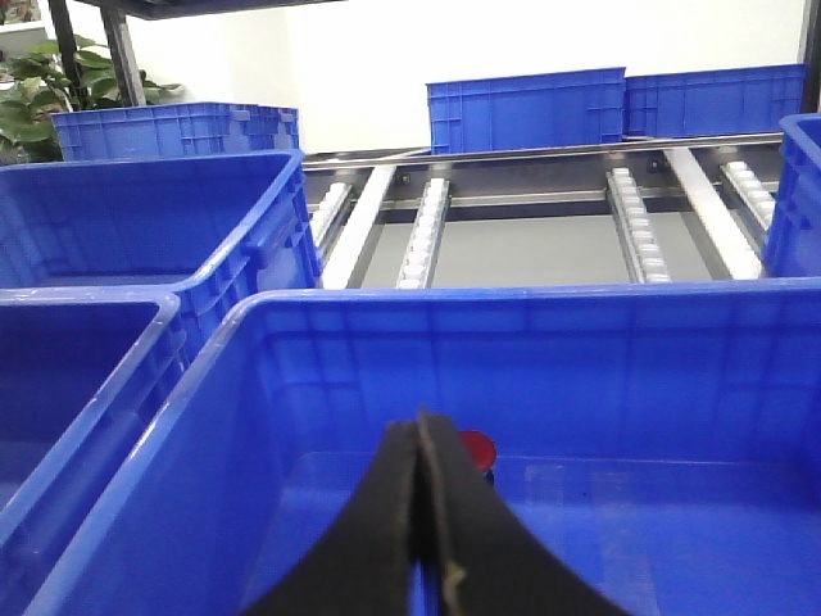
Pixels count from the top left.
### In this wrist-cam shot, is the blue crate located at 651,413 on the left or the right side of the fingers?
Right

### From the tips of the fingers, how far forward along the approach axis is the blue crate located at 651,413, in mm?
Approximately 304mm

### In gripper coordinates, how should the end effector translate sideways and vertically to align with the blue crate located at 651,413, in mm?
178mm to the right / 175mm down

